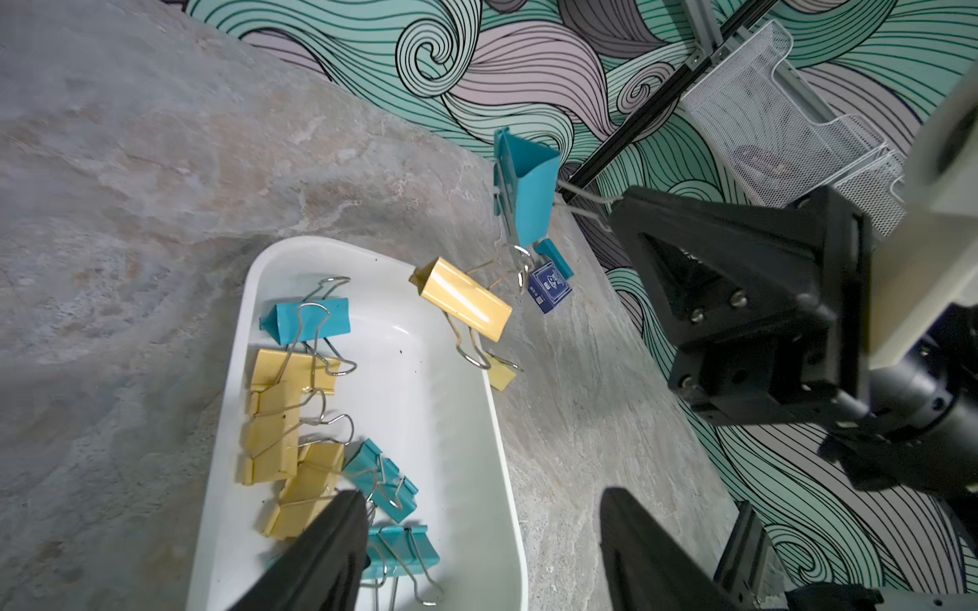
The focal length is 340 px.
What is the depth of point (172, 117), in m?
0.28
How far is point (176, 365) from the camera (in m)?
0.20
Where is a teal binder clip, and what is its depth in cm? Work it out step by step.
Position in the image: (372, 472)
Edges: (354, 455), (413, 510)
Size in pixels = sqrt((413 - 354)**2 + (510 - 455)**2) = 81 px
Actual size ~ 5.2 cm
Distance from the camera = focal length * actual size / size in pixels = 340 * 5.2 / 81 = 21.8 cm
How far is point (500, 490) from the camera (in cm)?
22.9
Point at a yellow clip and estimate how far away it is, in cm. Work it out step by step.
Position in the image: (446, 287)
Edges: (418, 268), (505, 325)
Size in pixels = sqrt((505 - 418)**2 + (325 - 268)**2) = 104 px
Actual size ~ 5.3 cm
Distance from the camera = focal length * actual size / size in pixels = 340 * 5.3 / 104 = 17.3 cm
